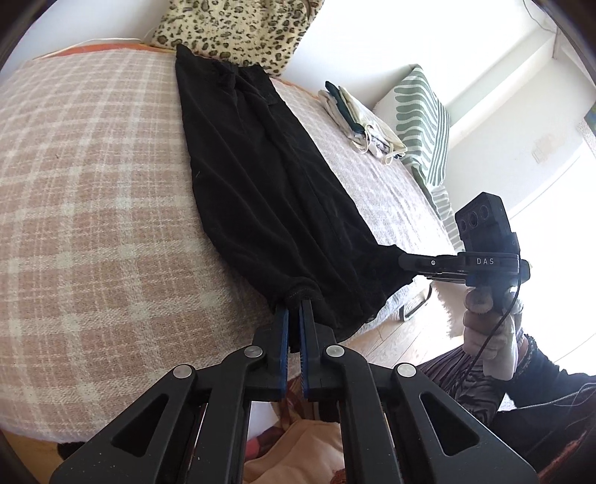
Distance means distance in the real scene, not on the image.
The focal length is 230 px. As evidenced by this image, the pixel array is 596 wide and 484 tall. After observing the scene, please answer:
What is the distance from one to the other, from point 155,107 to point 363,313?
1.042 feet

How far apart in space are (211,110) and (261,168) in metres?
0.110

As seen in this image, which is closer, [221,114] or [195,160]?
[195,160]

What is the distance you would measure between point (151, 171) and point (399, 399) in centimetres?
21.6

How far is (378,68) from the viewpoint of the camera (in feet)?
2.181

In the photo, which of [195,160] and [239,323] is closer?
[239,323]

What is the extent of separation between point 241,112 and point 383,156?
44.4 centimetres

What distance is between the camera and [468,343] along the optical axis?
207 millimetres

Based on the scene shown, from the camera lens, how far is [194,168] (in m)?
0.178

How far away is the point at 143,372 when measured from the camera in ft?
0.309

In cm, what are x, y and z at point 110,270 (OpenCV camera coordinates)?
(-11.4, 1.4, 10.9)

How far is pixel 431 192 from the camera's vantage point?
1.076 meters

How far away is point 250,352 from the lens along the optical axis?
77mm

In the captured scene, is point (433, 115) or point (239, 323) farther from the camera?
point (433, 115)

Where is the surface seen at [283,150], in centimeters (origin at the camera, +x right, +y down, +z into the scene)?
(-1.3, -12.2, 27.2)

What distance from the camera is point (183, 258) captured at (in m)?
0.143

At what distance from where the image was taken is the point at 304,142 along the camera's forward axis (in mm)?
322
